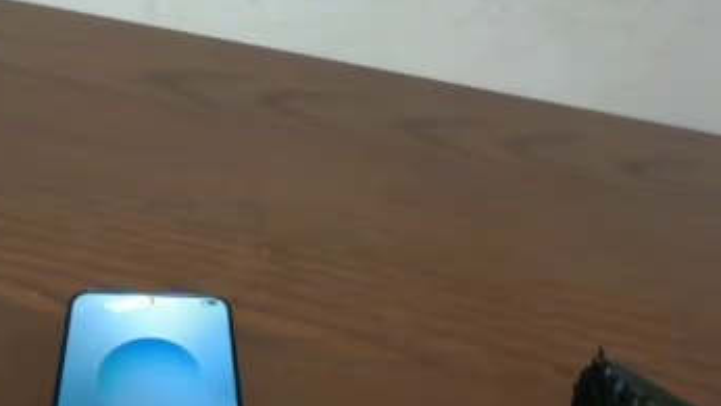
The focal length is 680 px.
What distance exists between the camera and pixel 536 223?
480mm

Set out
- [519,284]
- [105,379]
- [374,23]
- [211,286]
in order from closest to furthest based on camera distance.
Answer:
[105,379] < [211,286] < [519,284] < [374,23]

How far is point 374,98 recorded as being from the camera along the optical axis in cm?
57.2

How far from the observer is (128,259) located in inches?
13.46

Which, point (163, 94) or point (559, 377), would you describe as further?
point (163, 94)

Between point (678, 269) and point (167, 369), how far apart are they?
35.2 cm

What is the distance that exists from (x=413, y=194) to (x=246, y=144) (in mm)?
119

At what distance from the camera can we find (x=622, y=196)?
0.545m

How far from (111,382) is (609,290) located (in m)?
0.303

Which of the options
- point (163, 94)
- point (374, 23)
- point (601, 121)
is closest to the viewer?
point (163, 94)

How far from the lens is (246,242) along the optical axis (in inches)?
14.94

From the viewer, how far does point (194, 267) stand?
13.87 inches

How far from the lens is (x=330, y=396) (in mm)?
312

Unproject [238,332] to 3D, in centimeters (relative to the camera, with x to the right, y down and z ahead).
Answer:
(-5.9, 6.2, 32.6)

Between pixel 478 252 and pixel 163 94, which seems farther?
pixel 163 94

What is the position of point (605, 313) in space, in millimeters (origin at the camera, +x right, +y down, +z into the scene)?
(141, 64, 420)

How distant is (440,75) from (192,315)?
0.396 m

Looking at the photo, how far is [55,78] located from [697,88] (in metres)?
0.581

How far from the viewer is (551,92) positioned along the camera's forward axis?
662mm

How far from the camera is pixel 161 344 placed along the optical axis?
0.295 metres

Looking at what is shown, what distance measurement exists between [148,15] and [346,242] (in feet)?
0.987

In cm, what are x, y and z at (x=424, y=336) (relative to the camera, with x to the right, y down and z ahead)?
(3.1, 6.8, 36.1)

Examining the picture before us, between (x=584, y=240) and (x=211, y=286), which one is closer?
(x=211, y=286)
